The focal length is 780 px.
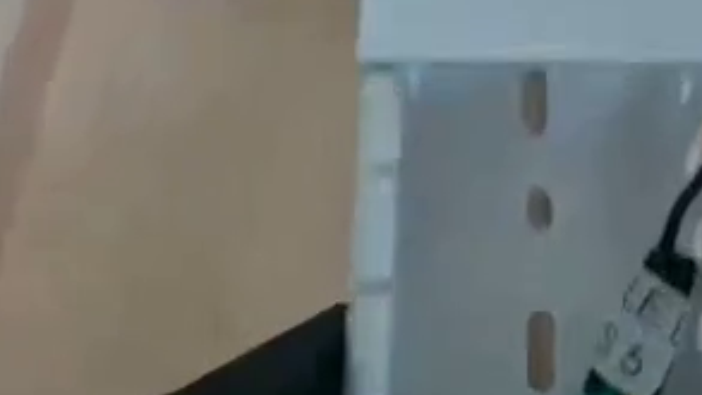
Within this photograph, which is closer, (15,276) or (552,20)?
(552,20)

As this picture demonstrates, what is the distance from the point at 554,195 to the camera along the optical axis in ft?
0.438

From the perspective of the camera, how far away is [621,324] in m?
0.122

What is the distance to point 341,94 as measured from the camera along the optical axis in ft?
0.507

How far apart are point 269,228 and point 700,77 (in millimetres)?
83

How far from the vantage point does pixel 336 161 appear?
15.1 cm

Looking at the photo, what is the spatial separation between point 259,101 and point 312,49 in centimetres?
1.5

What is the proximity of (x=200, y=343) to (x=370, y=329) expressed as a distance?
0.061 meters

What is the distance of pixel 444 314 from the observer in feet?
0.432

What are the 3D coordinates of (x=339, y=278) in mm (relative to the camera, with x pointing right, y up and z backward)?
(-2, -15, -144)

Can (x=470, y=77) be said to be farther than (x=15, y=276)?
No

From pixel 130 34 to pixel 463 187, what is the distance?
2.96 inches

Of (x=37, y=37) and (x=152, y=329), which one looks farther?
(x=37, y=37)

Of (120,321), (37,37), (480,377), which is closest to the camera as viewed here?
(480,377)

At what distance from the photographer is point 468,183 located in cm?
13.7

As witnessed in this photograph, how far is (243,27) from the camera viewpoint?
162 mm

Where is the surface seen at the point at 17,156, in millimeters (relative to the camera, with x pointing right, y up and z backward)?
(-61, 8, -162)

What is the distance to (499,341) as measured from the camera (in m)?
0.129

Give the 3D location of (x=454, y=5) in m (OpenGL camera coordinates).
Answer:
(0.013, 0.024, -0.098)

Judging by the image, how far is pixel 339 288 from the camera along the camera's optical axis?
14.3cm

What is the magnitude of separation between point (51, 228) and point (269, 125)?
44 millimetres

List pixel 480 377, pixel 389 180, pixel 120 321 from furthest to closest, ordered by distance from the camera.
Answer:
pixel 120 321, pixel 480 377, pixel 389 180
